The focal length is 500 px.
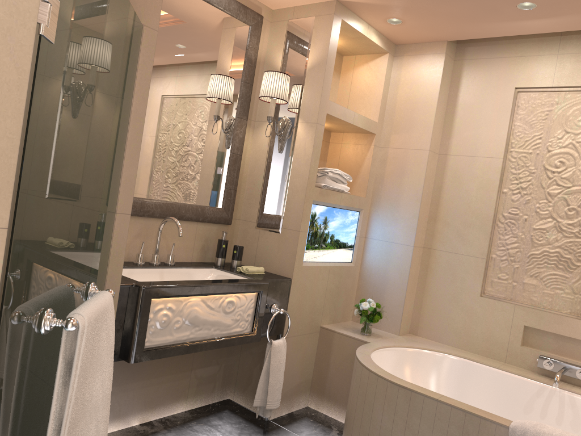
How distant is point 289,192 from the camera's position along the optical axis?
9.93ft

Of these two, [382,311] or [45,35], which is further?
[382,311]

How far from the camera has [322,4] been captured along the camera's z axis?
298 centimetres

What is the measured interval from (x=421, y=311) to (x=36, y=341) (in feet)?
7.73

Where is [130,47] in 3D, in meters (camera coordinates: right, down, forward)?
(-0.79, -0.84, 2.47)

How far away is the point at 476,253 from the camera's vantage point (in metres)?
3.21

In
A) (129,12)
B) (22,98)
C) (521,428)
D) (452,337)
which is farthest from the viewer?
(452,337)

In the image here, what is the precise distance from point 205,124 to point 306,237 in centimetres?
89

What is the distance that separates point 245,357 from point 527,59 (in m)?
2.54

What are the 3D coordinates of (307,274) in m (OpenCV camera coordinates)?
(0.10, 0.34, 3.07)

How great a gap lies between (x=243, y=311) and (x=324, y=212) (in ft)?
2.86

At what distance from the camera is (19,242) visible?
91.7 inches

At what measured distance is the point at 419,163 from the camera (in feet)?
10.9

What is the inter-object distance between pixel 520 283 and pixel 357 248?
104 cm

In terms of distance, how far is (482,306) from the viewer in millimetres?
3160

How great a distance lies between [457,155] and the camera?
10.9 ft

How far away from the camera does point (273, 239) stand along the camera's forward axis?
3073 millimetres

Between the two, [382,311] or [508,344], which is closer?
[508,344]

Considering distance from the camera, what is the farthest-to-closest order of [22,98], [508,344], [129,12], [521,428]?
[508,344] > [129,12] > [521,428] > [22,98]

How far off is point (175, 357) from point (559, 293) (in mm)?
2234

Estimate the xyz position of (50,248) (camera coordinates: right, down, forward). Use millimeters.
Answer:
(-1060, 134, 2219)

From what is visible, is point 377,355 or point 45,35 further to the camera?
point 377,355

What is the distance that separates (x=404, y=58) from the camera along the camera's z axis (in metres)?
3.47
